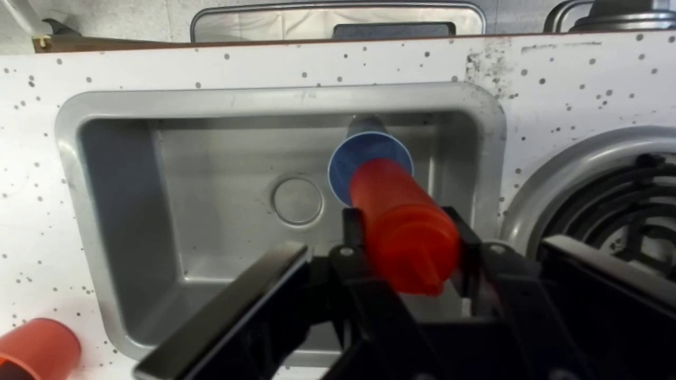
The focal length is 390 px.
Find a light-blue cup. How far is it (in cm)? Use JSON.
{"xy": [369, 144], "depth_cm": 21.9}
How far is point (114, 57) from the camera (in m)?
0.211
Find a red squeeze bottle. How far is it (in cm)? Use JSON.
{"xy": [412, 236], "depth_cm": 13.3}
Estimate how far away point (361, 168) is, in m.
0.213
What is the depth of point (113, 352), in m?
0.279
